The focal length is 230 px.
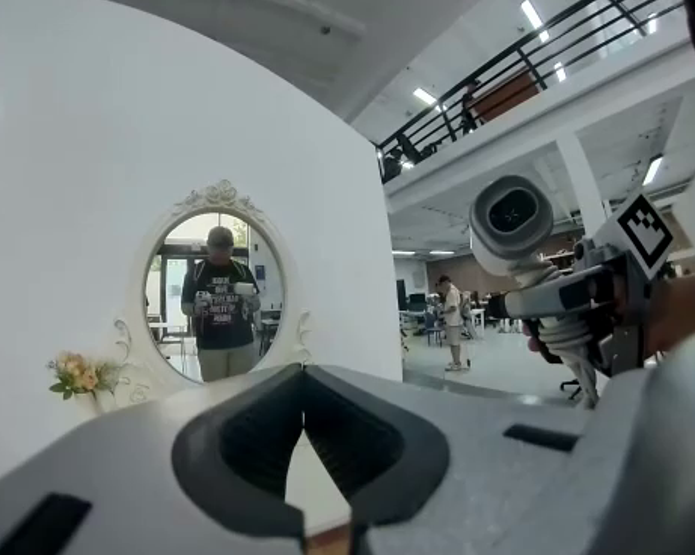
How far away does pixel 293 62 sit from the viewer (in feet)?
11.073

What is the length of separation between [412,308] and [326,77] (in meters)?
5.577

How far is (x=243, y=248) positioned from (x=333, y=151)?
641 millimetres

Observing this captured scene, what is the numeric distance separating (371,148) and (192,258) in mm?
1069

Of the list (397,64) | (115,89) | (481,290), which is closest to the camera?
(115,89)

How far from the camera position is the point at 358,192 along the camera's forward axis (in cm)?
103.4

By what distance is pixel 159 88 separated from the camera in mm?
494

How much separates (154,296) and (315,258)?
563 mm

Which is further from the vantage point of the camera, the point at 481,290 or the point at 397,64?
the point at 481,290

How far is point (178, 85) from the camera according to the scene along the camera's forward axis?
1.780 ft

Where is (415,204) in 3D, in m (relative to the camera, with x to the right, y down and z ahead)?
(1.087, -1.122, 3.489)

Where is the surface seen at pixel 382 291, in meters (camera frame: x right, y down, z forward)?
(0.157, 0.065, 1.048)

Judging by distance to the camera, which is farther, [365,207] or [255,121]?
[365,207]

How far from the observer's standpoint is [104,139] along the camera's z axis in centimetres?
38.6

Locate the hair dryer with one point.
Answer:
(513, 216)

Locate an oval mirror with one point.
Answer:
(216,288)

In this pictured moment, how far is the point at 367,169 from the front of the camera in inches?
43.39

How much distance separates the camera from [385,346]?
102.7 centimetres

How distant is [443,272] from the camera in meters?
6.259
